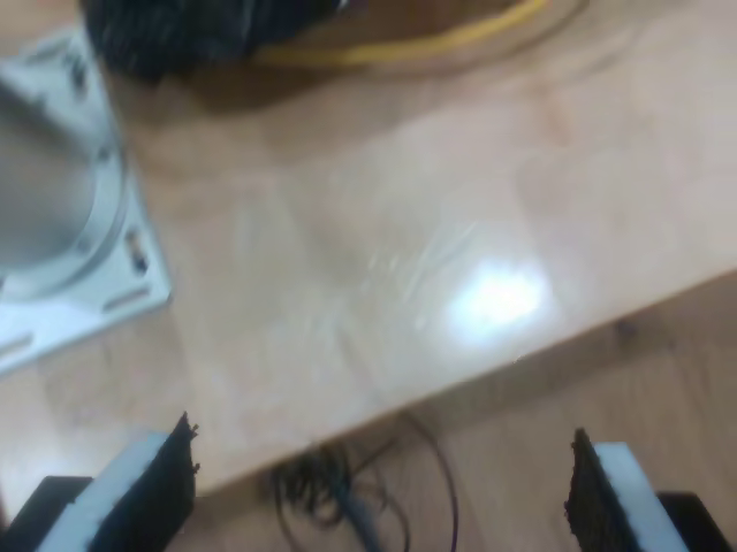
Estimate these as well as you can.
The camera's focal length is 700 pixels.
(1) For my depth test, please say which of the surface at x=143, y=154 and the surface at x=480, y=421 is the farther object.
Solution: the surface at x=480, y=421
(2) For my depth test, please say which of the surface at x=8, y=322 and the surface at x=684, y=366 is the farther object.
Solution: the surface at x=684, y=366
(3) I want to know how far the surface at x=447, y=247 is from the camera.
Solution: roughly 16.4 inches
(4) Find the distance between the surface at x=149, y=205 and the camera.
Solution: roughly 17.2 inches
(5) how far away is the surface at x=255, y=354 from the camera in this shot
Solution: roughly 16.6 inches
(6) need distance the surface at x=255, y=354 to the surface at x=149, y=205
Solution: roughly 4.5 inches
